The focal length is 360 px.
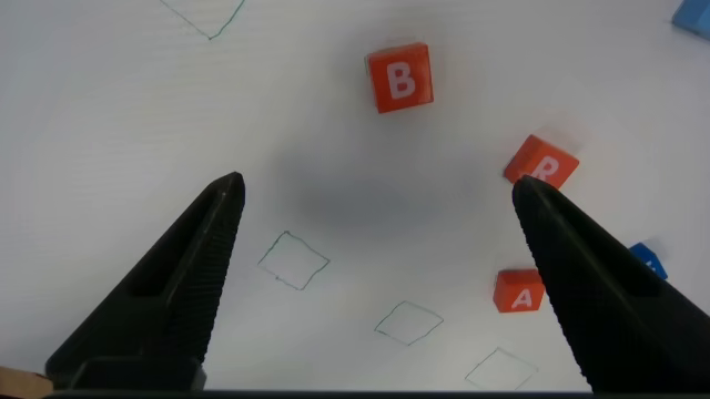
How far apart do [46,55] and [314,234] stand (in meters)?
0.175

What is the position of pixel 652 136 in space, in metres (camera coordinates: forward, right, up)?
(0.223, 0.192, 0.039)

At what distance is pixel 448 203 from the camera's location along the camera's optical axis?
238mm

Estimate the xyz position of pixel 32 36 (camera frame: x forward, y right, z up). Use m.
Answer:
(0.177, -0.158, 0.081)

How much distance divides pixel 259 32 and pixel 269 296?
0.592ft

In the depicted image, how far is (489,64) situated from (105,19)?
0.200 metres

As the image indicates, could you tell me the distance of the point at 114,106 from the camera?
19.6cm

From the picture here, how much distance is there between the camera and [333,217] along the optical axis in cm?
23.9

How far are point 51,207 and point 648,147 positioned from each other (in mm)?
379

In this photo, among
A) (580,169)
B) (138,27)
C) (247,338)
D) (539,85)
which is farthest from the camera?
(247,338)

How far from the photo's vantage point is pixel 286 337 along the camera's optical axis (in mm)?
290

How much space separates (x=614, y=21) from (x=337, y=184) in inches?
6.92

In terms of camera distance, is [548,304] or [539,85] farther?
[548,304]

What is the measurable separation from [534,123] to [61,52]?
26.3 centimetres

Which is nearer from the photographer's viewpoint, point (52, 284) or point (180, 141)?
point (180, 141)

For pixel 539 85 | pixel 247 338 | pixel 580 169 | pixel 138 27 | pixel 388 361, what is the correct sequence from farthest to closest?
1. pixel 388 361
2. pixel 247 338
3. pixel 580 169
4. pixel 539 85
5. pixel 138 27

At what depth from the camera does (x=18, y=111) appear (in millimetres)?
193

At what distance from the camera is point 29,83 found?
0.187m

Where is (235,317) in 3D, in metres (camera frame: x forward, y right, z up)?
(0.276, -0.087, -0.092)

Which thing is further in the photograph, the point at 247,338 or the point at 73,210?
the point at 247,338

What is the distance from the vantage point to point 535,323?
0.984 ft

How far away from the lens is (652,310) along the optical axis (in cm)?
7.2

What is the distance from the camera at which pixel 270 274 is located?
258 mm
